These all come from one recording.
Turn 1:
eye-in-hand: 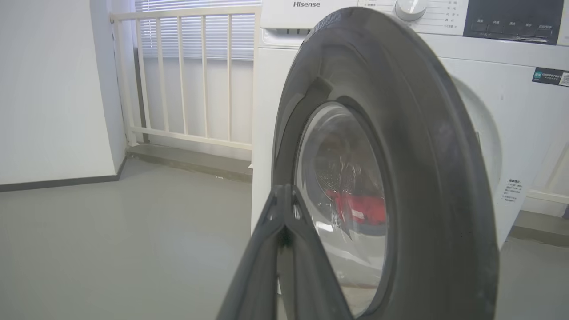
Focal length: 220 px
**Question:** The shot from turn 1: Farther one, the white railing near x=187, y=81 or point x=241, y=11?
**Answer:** The white railing near x=187, y=81

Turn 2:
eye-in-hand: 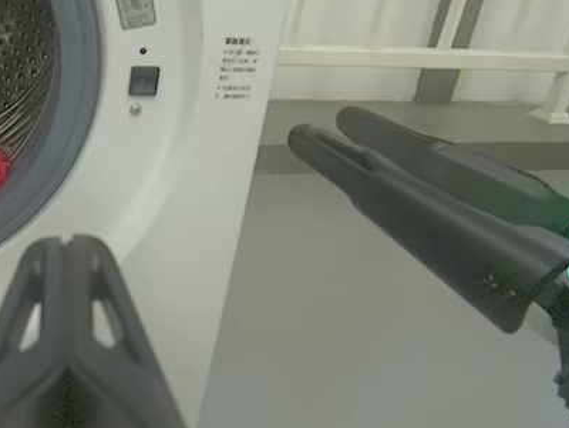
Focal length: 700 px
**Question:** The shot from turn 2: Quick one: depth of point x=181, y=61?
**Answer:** 0.5 meters

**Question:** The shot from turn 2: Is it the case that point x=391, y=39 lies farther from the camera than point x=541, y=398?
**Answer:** Yes

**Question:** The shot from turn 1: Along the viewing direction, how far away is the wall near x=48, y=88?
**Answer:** 1.1 meters

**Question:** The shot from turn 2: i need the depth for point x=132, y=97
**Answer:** 0.5 meters

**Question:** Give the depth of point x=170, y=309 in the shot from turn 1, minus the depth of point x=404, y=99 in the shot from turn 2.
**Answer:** -1.4 meters

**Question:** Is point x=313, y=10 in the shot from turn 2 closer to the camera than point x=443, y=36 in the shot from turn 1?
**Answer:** No

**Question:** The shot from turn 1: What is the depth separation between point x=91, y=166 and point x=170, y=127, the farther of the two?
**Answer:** 0.3 meters

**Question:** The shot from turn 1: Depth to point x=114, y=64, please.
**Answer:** 1.5 meters

